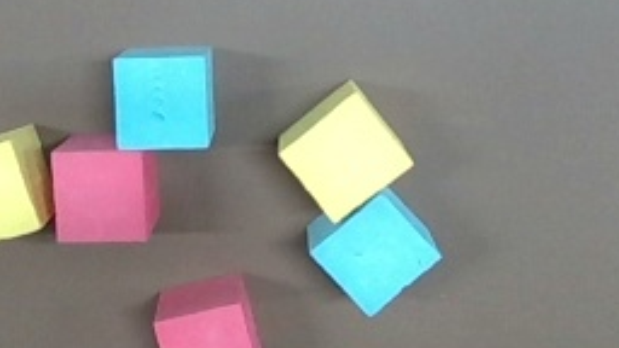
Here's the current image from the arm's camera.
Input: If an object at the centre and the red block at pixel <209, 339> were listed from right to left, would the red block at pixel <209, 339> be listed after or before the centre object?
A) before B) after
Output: B)
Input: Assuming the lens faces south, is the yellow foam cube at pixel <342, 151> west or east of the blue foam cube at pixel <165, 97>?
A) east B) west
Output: B)
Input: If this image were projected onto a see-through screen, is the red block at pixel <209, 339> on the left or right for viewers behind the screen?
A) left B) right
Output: B)
